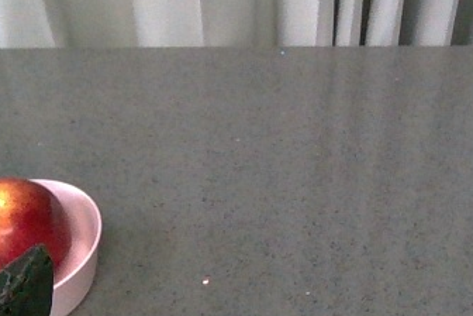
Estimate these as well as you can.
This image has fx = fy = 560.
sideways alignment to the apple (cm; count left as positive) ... 15.4
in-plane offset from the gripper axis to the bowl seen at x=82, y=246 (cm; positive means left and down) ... 12.0, 19.8
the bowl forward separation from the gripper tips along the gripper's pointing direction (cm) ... 23.0
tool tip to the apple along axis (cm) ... 19.3
